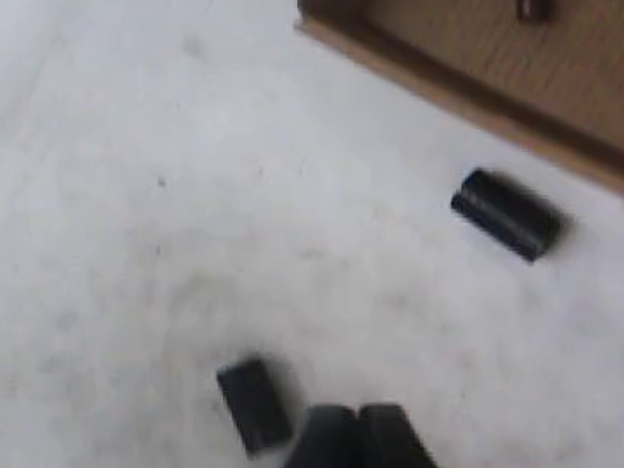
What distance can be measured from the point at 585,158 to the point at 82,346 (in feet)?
0.71

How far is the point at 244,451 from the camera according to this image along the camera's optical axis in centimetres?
32.5

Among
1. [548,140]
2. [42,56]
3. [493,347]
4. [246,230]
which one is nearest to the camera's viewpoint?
[548,140]

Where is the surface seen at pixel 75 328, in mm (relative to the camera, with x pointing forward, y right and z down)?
(354, -97, 39)

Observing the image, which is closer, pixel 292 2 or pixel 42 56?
pixel 292 2

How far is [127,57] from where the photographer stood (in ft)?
1.12

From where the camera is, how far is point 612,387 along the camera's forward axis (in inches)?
10.77

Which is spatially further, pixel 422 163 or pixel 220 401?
pixel 220 401

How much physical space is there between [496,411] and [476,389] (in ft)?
0.03

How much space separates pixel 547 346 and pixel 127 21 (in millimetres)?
205

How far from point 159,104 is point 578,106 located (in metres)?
0.16

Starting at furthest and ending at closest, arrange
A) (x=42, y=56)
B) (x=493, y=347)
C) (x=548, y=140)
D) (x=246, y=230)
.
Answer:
(x=42, y=56) > (x=246, y=230) > (x=493, y=347) > (x=548, y=140)

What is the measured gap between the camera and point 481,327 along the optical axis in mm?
290

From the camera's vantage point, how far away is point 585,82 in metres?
0.27

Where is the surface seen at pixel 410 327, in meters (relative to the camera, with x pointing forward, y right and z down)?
(0.300, 0.035, 0.033)

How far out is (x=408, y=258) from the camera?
0.982ft

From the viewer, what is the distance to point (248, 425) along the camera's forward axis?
0.31 metres

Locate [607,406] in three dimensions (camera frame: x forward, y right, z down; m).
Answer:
(0.274, 0.097, 0.057)

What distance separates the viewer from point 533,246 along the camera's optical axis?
26.8 centimetres

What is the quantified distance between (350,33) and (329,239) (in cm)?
7.6

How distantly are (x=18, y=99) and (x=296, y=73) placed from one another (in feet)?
0.41

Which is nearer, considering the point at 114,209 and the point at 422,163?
the point at 422,163

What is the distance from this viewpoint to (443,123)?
0.965 feet
